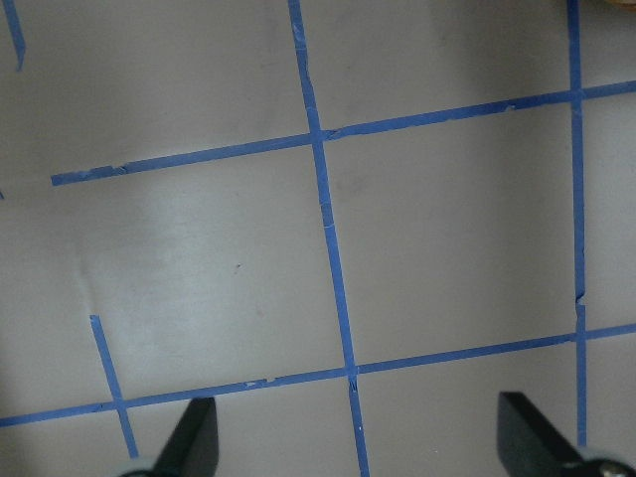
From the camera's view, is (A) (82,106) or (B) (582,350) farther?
(B) (582,350)

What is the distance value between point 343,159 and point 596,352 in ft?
1.077

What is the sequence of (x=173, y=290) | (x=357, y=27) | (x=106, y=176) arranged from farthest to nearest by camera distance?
(x=173, y=290), (x=106, y=176), (x=357, y=27)

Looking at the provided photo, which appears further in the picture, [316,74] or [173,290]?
[173,290]

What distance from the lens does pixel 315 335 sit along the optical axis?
0.467m

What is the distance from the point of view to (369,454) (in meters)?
0.501

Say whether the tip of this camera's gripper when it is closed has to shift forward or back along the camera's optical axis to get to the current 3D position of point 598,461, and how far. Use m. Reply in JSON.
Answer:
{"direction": "back", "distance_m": 0.056}

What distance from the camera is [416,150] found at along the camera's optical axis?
42.3cm

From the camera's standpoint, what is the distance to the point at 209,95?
41.0 cm

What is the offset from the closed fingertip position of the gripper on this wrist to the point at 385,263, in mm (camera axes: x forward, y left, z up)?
(289, -51, 33)

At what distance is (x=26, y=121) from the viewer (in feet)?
1.360

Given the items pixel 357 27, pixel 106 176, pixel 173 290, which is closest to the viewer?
pixel 357 27

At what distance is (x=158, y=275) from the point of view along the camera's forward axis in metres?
0.450

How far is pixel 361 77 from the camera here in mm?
407

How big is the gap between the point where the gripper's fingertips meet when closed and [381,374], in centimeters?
33.2

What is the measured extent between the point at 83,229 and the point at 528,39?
0.439 m

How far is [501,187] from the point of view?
43.2 centimetres

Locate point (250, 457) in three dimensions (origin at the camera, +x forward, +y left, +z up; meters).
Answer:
(0.501, 0.075, -0.238)

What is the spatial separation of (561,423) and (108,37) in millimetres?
586

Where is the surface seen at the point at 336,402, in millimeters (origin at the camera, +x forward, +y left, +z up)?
(485, -17, -173)

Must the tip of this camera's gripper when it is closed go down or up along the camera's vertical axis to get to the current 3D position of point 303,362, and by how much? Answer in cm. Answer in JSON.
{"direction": "down", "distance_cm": 6.9}

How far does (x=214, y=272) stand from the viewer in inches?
17.71

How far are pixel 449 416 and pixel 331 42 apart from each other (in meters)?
0.392

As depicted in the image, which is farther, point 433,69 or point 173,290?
point 173,290

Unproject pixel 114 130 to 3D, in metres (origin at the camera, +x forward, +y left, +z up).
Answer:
(0.417, 0.185, 0.097)

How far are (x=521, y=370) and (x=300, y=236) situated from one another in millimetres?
268

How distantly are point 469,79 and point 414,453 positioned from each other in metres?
0.386
